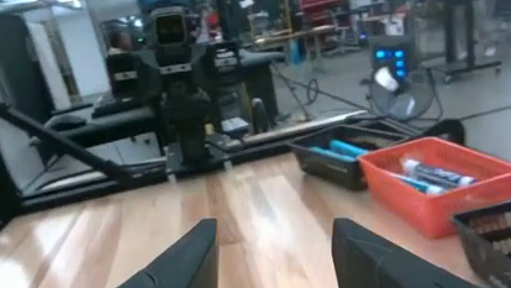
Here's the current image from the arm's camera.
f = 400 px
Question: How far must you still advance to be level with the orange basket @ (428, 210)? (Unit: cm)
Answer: 26.6 cm

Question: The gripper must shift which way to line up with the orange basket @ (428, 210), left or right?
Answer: right

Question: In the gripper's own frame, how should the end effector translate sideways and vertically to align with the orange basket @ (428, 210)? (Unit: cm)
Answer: right by 18.2 cm, down by 13.2 cm

